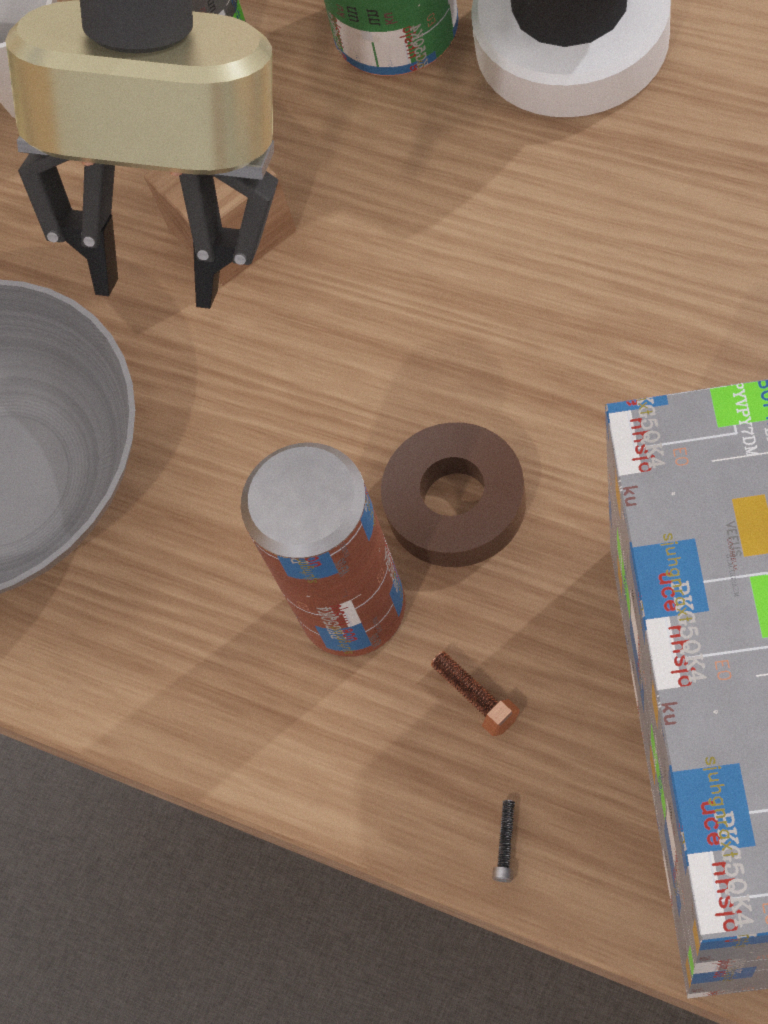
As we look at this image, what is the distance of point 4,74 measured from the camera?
34.37 inches

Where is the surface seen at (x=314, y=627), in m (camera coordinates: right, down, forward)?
(-0.032, 0.054, 0.720)

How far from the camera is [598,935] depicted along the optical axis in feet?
2.246

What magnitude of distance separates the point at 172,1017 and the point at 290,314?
94.9 centimetres

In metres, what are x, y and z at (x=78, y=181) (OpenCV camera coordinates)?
(-0.177, -0.192, 0.900)

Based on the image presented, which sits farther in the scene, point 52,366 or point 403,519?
point 52,366

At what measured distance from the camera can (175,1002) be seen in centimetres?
155.5

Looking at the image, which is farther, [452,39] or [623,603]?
[452,39]

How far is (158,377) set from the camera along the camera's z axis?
2.747 ft

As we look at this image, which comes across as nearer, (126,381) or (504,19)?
(126,381)

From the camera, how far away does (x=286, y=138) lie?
0.891m

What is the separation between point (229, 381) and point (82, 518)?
109 mm

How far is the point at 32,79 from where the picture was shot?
22.05 inches

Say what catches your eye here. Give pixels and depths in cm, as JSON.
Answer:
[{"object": "bolt", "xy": [477, 695], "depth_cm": 72.6}]

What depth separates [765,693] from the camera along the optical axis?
56.3 cm

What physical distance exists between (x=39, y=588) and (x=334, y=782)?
188 millimetres

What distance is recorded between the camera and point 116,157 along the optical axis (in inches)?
22.58

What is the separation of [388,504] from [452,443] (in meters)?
0.045
